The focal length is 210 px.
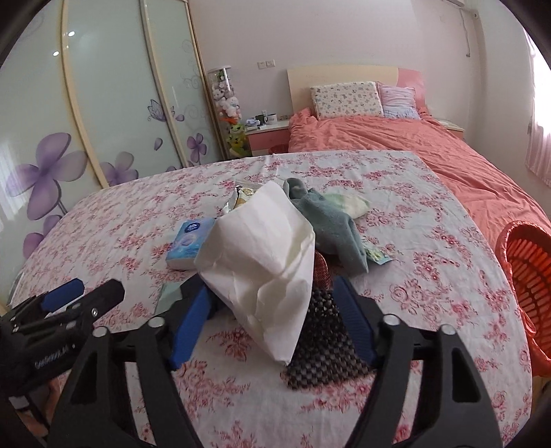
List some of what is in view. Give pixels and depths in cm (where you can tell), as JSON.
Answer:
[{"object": "orange basket", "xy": [526, 275]}, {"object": "crumpled white paper bag", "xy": [261, 248], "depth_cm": 10.5}, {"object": "salmon cover", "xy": [430, 155], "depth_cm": 94.7}, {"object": "grey-green sock", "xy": [330, 220], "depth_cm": 17.6}]

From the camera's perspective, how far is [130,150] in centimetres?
101.6

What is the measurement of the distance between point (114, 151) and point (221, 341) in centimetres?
122.4

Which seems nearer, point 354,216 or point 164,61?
point 354,216

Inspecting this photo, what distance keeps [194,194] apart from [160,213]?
0.072m

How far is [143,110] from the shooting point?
1072mm

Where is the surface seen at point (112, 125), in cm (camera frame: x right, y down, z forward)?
(-91.3, -56.0, 83.4)

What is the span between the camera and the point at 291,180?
0.220 meters

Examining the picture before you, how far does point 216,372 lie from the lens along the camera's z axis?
134 millimetres

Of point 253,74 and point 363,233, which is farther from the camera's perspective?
point 253,74

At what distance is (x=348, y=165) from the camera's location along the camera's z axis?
14.38 inches

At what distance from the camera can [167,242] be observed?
27.4 cm

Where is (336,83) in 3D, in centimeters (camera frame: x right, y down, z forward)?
(60.1, -137.6, 167.1)

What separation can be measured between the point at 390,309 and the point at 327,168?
10.72 inches

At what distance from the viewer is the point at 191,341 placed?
74 mm

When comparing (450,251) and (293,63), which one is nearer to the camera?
(450,251)

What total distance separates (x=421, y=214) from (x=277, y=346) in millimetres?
241

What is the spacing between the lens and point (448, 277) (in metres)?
0.155
